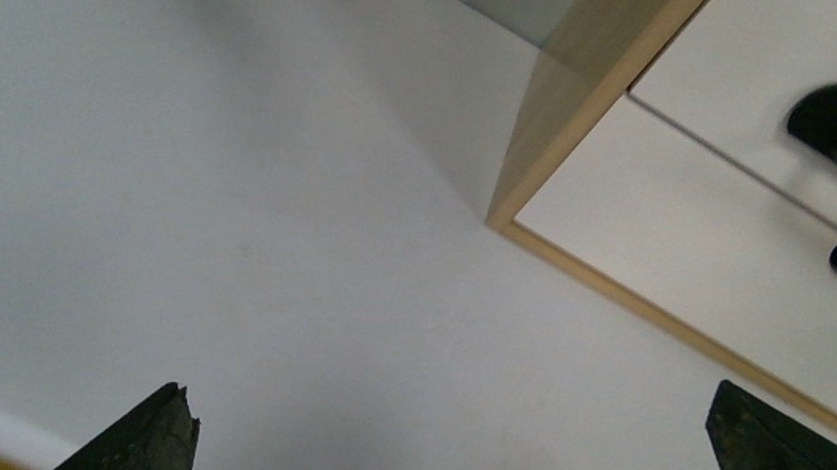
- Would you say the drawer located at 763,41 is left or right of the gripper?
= right
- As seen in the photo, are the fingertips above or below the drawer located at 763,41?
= below
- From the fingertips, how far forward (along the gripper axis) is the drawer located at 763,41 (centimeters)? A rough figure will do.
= 20
